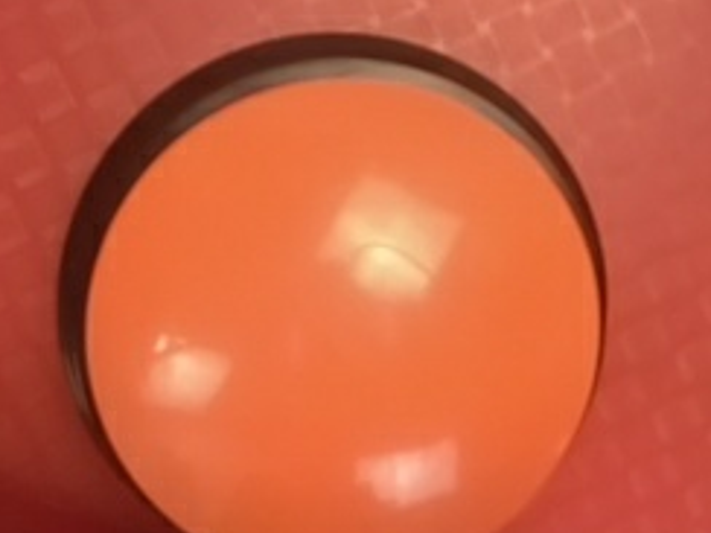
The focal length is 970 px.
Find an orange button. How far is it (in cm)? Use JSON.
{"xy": [330, 336], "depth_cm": 13.1}
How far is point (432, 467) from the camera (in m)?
0.135
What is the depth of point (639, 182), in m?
0.169
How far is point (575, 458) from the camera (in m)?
0.172
